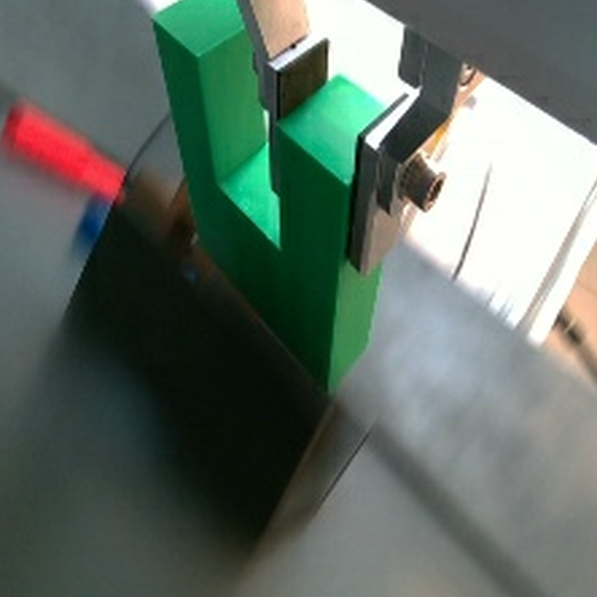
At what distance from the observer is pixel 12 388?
0.413 feet

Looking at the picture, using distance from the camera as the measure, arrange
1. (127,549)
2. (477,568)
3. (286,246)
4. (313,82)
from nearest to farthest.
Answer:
(127,549)
(313,82)
(286,246)
(477,568)

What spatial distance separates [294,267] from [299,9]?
6.6cm

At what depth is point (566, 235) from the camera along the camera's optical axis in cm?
49.1

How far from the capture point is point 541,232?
506 millimetres

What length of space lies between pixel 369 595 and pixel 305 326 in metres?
0.086

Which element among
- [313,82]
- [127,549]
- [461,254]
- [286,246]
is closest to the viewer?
[127,549]

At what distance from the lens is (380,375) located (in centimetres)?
39.0

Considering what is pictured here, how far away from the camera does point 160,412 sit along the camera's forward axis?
16.1 centimetres

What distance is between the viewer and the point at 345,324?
0.165m

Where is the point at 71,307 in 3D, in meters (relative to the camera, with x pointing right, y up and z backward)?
(-0.101, -0.003, -0.187)

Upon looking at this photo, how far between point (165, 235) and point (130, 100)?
1.371 feet

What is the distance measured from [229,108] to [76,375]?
9.5cm

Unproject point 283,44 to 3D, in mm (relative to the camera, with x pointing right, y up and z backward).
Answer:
(-4, 58, -127)

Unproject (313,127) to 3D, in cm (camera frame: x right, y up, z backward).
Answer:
(0.5, 4.0, -13.0)

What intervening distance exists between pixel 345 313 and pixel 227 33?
3.52 inches

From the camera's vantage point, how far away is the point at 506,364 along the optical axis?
0.409 metres

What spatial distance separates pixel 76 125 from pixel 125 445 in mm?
395

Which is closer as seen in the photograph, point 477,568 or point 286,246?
point 286,246

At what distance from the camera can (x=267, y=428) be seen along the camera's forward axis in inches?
5.61

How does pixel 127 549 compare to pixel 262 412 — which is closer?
pixel 127 549

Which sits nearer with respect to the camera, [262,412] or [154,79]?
[262,412]

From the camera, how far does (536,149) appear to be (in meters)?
0.531
